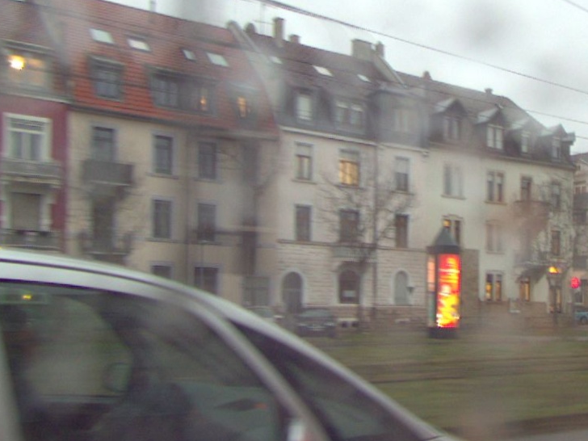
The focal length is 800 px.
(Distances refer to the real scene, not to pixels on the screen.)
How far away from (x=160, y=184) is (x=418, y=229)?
17.8 meters

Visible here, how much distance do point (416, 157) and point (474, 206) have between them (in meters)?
5.95

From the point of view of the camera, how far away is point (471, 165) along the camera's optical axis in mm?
54538

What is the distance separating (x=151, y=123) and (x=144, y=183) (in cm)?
303

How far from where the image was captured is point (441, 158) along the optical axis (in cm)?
5303

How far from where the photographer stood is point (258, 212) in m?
7.96

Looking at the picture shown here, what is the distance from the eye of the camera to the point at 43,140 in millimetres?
39239

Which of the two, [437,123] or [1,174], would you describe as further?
[437,123]

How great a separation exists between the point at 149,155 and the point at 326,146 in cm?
1139

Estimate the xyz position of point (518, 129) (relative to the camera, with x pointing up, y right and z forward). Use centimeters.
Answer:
(631, 1642, 5777)

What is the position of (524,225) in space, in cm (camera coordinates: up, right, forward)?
(-39, 1698, 5769)

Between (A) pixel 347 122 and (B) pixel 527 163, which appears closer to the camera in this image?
(A) pixel 347 122

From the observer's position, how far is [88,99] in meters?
40.6

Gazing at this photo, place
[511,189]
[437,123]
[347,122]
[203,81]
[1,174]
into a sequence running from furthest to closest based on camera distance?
[511,189] → [437,123] → [347,122] → [1,174] → [203,81]

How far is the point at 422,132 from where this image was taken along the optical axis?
52.1 m

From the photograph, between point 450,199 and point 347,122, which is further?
point 450,199

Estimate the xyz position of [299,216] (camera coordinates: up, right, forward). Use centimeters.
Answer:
(19, 39, 4725)

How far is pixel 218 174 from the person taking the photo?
7.91 meters

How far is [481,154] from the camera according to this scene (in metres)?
55.5

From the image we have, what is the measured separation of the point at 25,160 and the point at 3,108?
256 centimetres

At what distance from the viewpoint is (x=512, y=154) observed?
57.1 meters

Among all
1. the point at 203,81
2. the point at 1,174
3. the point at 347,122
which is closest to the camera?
the point at 203,81

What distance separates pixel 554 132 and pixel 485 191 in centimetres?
889
